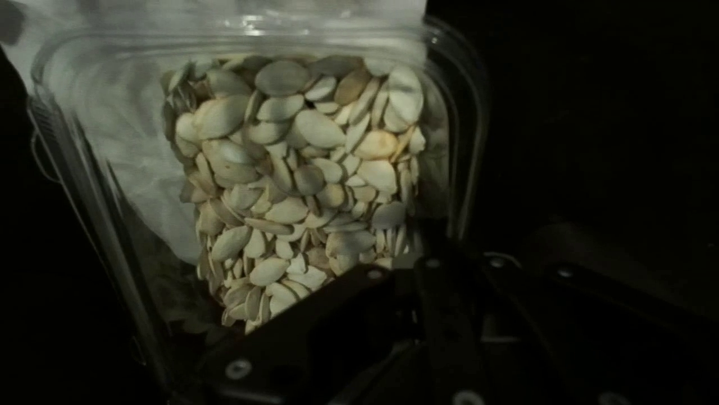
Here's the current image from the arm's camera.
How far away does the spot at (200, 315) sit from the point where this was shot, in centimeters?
Depth: 23.0 centimeters.
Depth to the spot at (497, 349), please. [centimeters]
Maybe 9.3 centimeters.
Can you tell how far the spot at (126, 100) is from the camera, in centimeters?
Its depth is about 17.5 centimeters.
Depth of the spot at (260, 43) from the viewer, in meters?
The spot at (260, 43) sits about 0.165 meters away.
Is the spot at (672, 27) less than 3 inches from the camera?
No.
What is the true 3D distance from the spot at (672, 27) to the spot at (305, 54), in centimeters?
My estimate is 15.6 centimeters.
